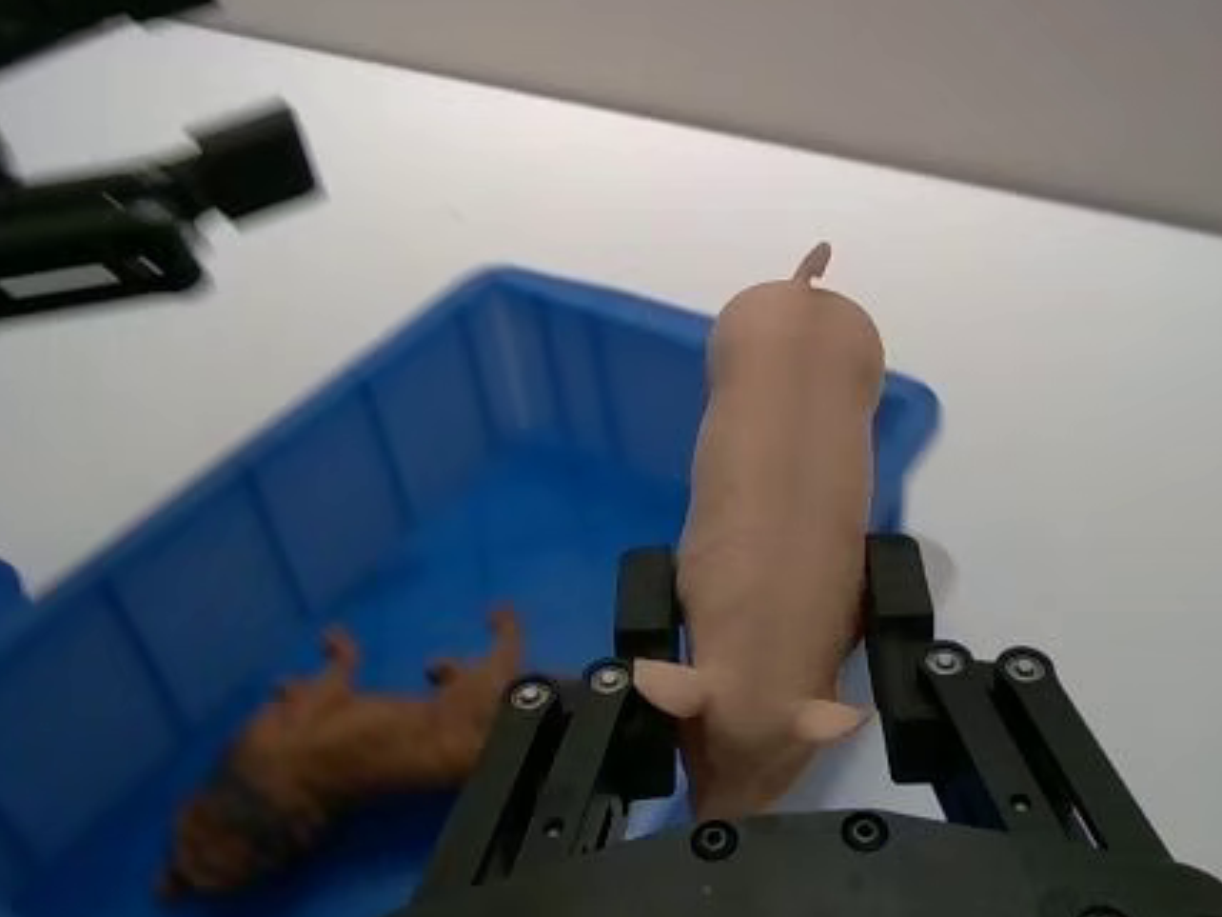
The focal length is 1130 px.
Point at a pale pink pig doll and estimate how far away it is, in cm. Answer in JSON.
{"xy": [778, 492], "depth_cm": 15.8}
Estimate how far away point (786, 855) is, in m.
0.102
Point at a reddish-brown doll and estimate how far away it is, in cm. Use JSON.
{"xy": [346, 755], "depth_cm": 28.5}
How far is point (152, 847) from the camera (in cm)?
29.6
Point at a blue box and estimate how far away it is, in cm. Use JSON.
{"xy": [198, 547], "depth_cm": 31.2}
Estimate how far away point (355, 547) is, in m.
0.363
